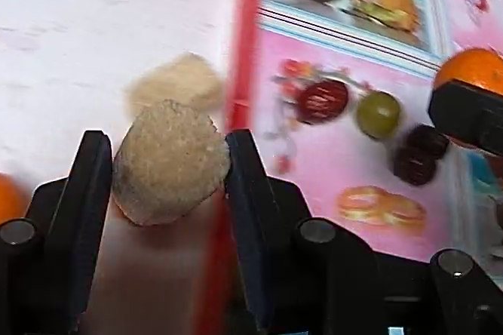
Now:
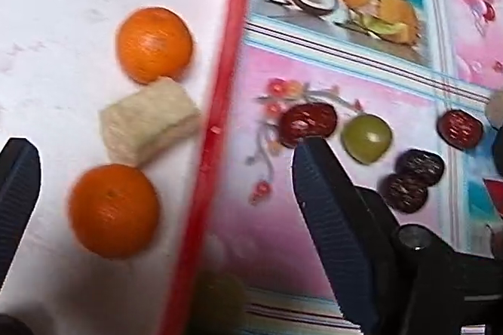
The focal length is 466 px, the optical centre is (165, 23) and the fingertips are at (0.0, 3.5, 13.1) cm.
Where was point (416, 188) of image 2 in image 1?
[426, 161]
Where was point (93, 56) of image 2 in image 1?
[114, 36]
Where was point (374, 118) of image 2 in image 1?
[385, 95]
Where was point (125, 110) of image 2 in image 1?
[157, 84]
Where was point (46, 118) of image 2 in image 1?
[71, 95]
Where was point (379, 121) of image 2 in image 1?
[390, 99]
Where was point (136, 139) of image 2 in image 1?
[168, 111]
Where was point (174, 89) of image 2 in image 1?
[199, 63]
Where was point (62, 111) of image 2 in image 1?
[87, 88]
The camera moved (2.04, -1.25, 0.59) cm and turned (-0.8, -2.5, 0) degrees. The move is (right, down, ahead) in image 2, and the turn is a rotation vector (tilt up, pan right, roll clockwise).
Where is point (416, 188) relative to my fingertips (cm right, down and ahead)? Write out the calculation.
In image 1: (426, 161)
Lens distortion: too large to triangulate
Estimated depth ≈ 19.4 cm
Right of the camera ≈ 12.3 cm
Down from the camera ≈ 8.1 cm
Offset = (right, down, depth) − fingertips = (12.3, 8.1, 19.4) − (0.0, 3.5, 13.1) = (12.3, 4.6, 6.3) cm
Would the fingertips close on that exact spot? no
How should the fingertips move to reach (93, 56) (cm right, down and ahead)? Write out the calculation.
In image 1: (114, 36)
Lens distortion: small
Corrected for the turn = (114, 36) rotated by (0.8, 2.5, 0) degrees = (135, 29)
Disparity in x = 135 − 93 = 42 px
Pixels from centre = 135 − 165 = -30 px
Depth = (focal length × move right − pixels from centre × move ahead) / disparity = (466 × 2.04 − (-30) × 0.59) / 42 = (950.64 − (-17.7)) / 42 = 968.34 / 42 = 23.1 cm
Right of the camera = (x − centre x) × depth / focal length = (93 − 165) × 23.1 / 466 = -3.6 cm
Down from the camera = (y − centre y) × depth / focal length = (56 − 23) × 23.1 / 466 = 1.6 cm
Offset = (right, down, depth) − fingertips = (-3.6, 1.6, 23.1) − (0.0, 3.5, 13.1) = (-3.6, -1.9, 10.0) cm
Would the fingertips close on that exact spot? no
